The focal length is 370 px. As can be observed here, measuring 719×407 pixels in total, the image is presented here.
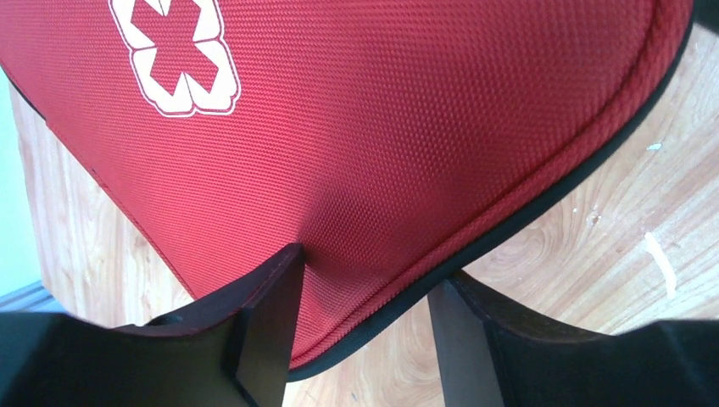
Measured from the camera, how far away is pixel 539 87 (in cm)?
8.5

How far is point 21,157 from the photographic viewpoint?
466 millimetres

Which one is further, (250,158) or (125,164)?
(125,164)

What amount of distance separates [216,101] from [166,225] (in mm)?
78

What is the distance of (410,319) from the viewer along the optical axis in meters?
0.246

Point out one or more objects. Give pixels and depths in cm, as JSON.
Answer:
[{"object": "white cross", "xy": [174, 55], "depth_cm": 13.4}]

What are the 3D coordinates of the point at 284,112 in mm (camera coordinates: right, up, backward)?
(-27, 31, -119)

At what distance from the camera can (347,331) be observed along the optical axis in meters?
0.134

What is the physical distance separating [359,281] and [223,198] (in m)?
0.066

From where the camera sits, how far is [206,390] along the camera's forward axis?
0.062 metres

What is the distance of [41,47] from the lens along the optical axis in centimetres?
17.4

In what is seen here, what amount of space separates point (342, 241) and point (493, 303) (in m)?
0.056

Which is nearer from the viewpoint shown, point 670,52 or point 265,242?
point 670,52

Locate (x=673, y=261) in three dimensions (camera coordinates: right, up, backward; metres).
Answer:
(0.137, -0.024, -0.161)

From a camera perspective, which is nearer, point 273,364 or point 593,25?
point 593,25

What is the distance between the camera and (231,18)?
12.0 cm

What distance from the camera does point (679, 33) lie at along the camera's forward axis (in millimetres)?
78

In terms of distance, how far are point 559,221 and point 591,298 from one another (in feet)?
0.143
